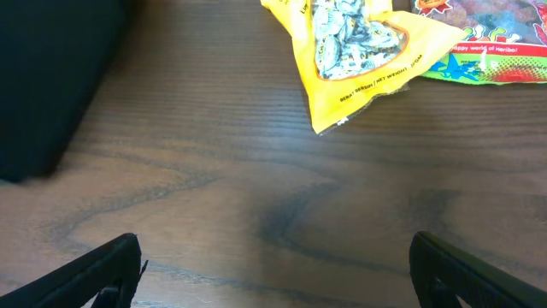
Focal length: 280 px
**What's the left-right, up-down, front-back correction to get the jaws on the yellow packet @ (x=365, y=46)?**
Right: 0.063m, up: 0.059m, forward: 0.128m

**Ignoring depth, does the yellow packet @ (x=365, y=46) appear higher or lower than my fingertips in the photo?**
Higher

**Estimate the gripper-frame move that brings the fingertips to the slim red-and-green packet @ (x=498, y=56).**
Right: 0.165m, up: 0.052m, forward: 0.140m

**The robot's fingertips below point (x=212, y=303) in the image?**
No

